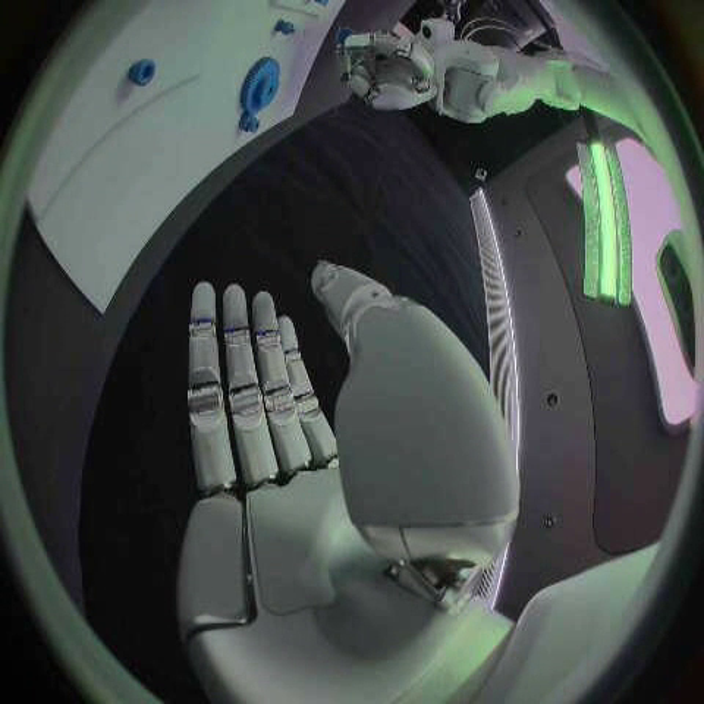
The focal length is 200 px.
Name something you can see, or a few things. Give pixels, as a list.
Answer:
- gear (261, 87)

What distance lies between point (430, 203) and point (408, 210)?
40.5cm

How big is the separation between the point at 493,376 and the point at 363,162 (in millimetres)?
1526

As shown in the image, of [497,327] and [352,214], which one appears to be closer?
[352,214]

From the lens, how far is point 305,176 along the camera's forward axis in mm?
760

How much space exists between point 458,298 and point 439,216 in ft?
1.963

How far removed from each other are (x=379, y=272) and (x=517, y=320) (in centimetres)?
128.6

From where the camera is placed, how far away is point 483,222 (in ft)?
5.876

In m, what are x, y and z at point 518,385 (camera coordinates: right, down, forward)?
(1.258, 0.196, 1.120)

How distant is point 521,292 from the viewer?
1.262 metres

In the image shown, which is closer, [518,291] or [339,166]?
[339,166]

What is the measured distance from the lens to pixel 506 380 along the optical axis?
119.7 cm

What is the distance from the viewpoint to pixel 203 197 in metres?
0.190

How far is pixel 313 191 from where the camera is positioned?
0.768m

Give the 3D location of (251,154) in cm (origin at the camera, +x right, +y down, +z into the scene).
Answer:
(-15.4, -25.7, 24.0)

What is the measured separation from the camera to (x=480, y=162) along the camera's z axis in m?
1.751

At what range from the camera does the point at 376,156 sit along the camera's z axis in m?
1.102

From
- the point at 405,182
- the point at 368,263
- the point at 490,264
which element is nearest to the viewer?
the point at 368,263
